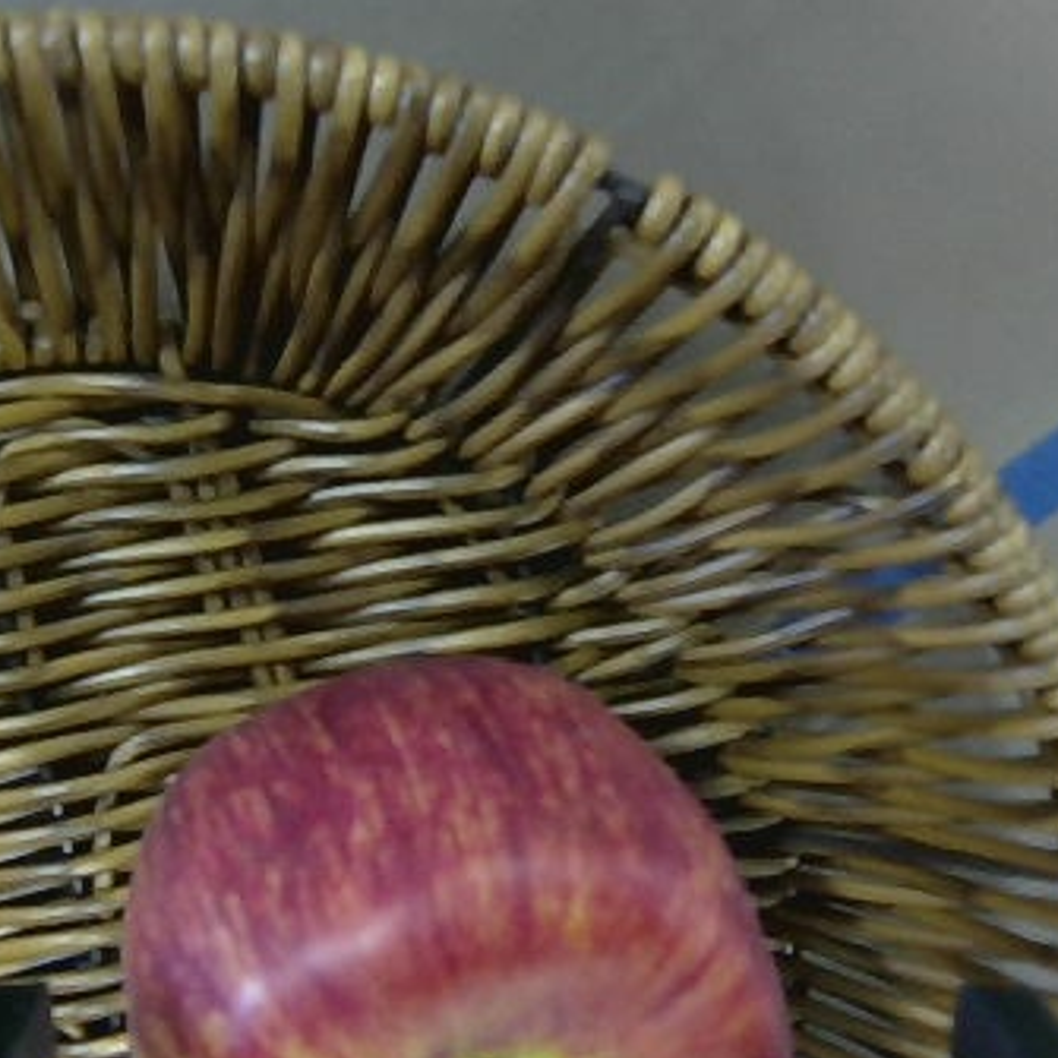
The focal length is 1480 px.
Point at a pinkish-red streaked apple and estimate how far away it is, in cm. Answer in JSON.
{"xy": [450, 1024], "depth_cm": 13.1}
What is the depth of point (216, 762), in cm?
15.5
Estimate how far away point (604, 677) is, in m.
0.196
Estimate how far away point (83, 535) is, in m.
0.189
